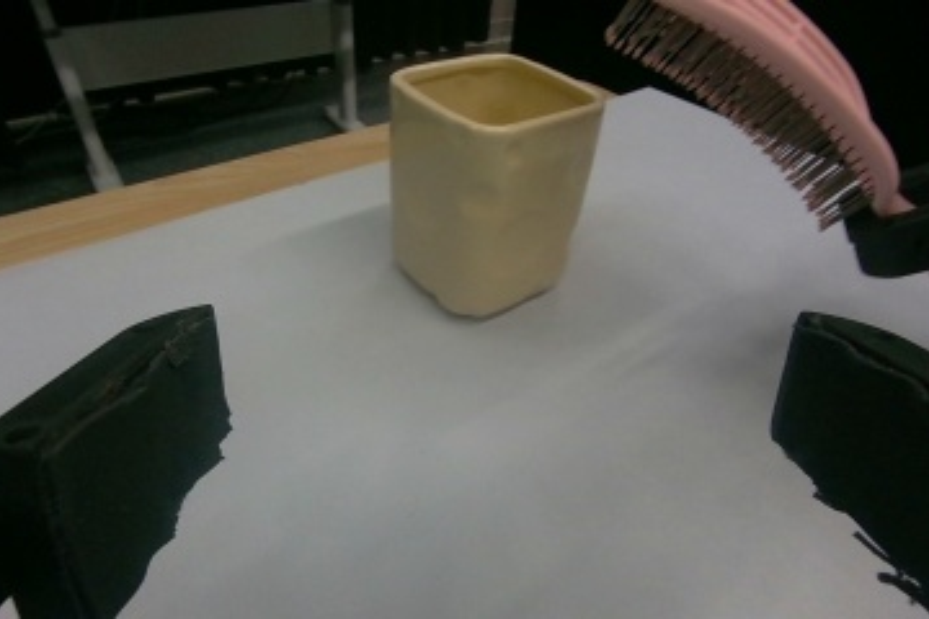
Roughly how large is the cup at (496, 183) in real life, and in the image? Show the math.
True size ≈ 13.7 cm
Endpoints: (496, 55), (496, 313)
Size in the image = 313 - 55 = 258 px
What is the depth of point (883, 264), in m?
0.21
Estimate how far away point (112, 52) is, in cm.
140.2
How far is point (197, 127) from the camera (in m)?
1.80
